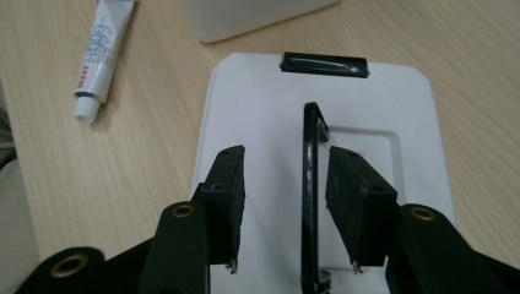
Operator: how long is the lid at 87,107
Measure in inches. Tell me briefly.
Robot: Physically, the lid at 87,107 is about 0.8 inches in length.
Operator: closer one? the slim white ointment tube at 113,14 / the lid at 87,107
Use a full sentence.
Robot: Of the lid at 87,107 and the slim white ointment tube at 113,14, the one nearer the lens is the lid.
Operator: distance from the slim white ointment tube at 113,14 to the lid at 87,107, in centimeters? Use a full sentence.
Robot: The vector from the slim white ointment tube at 113,14 to the lid at 87,107 has a length of 9.6 centimeters.
